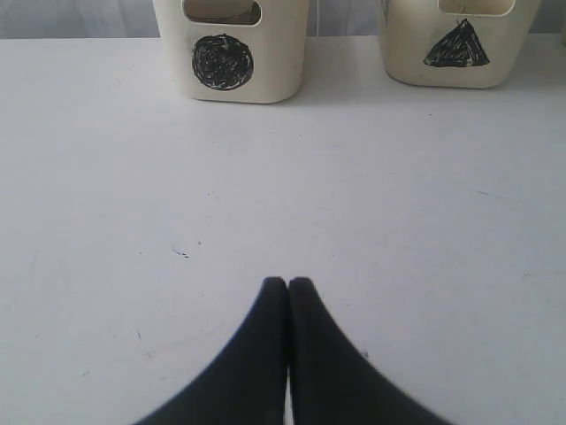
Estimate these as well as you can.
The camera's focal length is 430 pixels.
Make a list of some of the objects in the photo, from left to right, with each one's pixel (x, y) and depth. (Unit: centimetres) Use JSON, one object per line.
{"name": "beige plastic bin", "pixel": [230, 50], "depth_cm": 45.5}
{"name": "beige plastic bin", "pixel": [468, 43], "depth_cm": 47.9}

